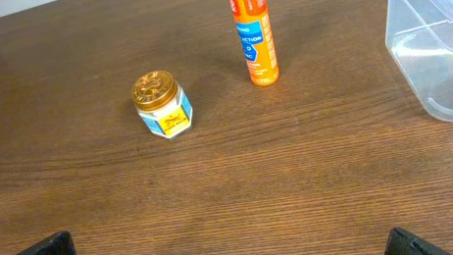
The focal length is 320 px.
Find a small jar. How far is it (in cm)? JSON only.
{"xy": [161, 105], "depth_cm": 26.3}
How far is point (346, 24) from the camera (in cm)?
33.3
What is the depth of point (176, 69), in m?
0.36
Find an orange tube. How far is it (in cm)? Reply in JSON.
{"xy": [252, 26], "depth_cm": 25.7}
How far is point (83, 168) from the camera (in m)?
0.30
